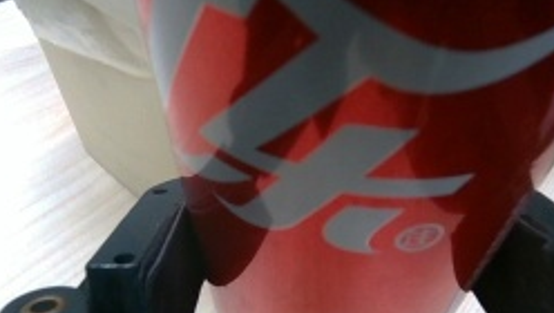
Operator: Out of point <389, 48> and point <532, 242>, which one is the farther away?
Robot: point <532, 242>
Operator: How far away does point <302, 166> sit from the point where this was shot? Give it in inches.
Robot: 2.2
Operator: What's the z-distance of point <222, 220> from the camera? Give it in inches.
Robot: 2.8
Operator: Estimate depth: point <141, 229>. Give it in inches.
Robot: 3.2
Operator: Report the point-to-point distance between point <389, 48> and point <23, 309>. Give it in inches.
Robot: 2.3
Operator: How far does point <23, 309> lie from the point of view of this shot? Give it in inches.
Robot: 2.6
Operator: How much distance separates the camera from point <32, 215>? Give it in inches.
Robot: 11.1
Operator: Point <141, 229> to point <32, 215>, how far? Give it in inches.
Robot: 9.2
